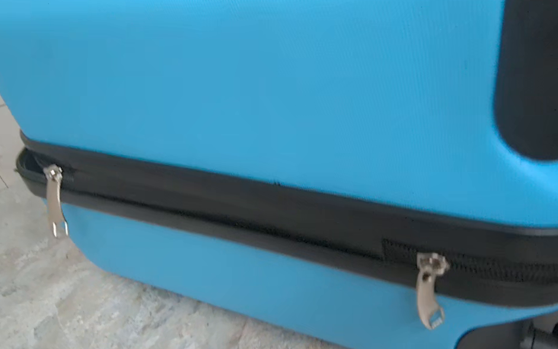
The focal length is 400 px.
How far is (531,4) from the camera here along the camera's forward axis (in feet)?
0.331

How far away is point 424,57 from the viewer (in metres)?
0.120

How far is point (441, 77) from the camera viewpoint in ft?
0.391

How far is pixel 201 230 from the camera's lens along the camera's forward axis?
0.216 meters

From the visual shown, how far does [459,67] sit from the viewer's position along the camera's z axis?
0.115m

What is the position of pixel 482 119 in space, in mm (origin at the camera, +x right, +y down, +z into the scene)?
(62, -15, 118)

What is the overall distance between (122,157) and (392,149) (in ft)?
0.477

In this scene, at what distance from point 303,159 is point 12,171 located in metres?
0.495

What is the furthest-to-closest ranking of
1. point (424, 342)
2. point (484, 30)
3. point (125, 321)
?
point (125, 321) > point (424, 342) > point (484, 30)

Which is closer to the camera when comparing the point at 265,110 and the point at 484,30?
the point at 484,30

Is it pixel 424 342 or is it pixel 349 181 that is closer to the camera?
pixel 349 181

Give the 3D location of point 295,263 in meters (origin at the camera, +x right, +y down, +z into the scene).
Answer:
(0.009, 0.042, 0.195)

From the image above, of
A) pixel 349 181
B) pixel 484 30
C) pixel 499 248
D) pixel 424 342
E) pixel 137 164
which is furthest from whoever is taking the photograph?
pixel 137 164

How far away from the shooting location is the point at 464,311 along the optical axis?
15.6cm

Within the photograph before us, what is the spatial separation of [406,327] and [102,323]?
0.228m

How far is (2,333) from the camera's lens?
0.314 meters

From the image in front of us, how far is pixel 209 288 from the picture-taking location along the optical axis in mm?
254

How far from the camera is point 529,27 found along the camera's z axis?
4.04 inches

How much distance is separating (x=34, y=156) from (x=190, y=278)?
0.423ft

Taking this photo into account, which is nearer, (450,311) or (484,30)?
(484,30)

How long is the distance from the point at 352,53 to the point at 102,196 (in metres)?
0.179

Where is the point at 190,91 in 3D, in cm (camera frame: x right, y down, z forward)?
(-3.5, -3.0, 17.3)

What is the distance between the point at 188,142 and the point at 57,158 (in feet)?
0.360
